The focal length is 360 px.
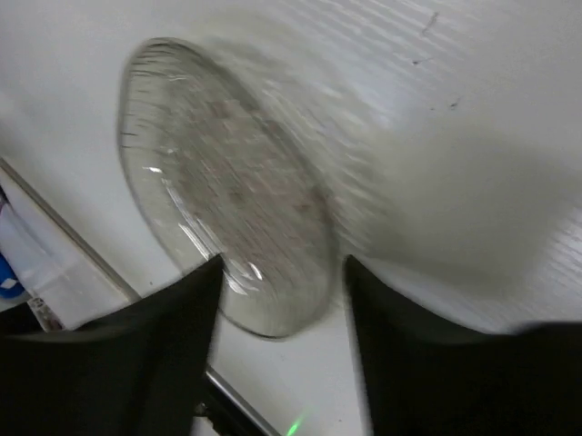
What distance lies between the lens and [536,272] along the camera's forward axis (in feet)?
0.358

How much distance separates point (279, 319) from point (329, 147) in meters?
0.123

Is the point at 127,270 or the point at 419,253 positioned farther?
the point at 127,270

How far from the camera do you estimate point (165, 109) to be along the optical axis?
0.611ft

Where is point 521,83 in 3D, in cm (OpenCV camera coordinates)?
(5.6, -3.3, 8.9)

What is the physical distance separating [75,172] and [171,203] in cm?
14.8

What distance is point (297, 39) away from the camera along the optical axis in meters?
0.121

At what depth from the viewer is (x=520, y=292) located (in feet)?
0.378

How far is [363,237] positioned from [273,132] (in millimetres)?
57

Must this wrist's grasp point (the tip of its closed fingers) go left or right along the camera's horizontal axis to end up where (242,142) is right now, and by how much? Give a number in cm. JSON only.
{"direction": "left", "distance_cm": 2.0}

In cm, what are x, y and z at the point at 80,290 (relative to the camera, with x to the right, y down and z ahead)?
(-32.5, 11.1, 52.5)

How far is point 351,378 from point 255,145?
0.454ft

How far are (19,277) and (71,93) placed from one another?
3.204 ft

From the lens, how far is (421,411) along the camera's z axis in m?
0.060

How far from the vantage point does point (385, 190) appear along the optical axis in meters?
0.128

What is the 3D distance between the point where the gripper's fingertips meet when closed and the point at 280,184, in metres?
0.035

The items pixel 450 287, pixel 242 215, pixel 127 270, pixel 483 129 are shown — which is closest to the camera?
pixel 483 129

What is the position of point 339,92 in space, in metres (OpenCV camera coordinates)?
(0.014, -0.042, 0.121)

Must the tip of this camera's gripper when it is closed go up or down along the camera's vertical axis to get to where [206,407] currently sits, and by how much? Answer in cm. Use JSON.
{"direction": "down", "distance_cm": 4.2}

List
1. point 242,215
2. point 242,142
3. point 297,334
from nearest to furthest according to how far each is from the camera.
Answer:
point 242,142 < point 242,215 < point 297,334

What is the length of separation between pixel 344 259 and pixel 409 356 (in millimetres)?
100

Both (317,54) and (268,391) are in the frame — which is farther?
(268,391)

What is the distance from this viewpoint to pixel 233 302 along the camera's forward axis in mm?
244

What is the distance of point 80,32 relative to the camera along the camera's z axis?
7.97 inches

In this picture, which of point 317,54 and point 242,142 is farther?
point 242,142

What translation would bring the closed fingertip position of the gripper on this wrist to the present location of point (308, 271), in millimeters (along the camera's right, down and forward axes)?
(11, 8, 28)

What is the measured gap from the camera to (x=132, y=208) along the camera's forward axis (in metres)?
0.275
